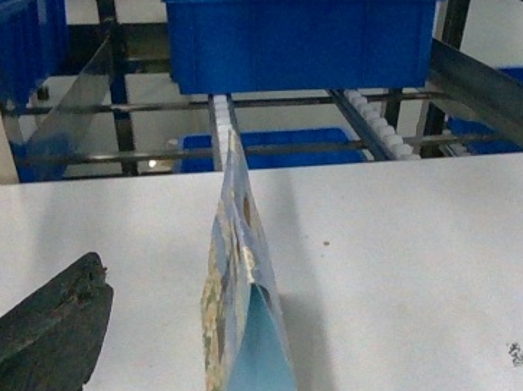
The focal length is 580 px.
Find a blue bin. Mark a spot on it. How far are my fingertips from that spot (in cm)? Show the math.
Where the fingertips would meet: pixel (351, 275), depth: about 10.1 cm
Blue bin: pixel (359, 51), depth: about 99.5 cm
Ahead = object depth - fingertip depth = 99.5 - 10.1 = 89.4 cm
Right of the fingertips: about 9.3 cm
Down from the fingertips: about -18.3 cm
Total distance = sqrt(ahead^2 + right^2 + down^2) = sqrt(89.4^2 + 9.3^2 + (-18.3)^2) = 91.7 cm
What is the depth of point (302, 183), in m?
0.56
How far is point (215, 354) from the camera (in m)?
0.37
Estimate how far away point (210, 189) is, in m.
0.55
